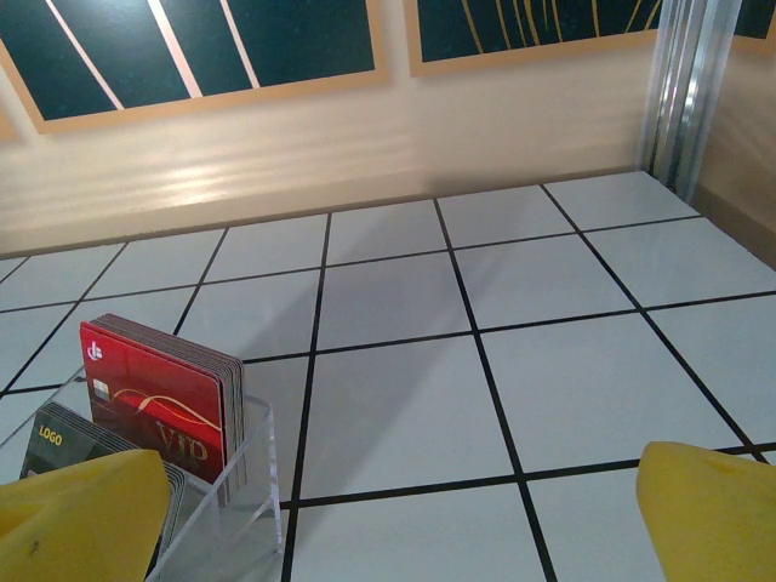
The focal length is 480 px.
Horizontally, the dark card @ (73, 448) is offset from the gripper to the left.
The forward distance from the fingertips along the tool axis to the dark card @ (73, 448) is 67 mm.
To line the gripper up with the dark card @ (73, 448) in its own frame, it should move 122 mm to the left and 60 mm down.
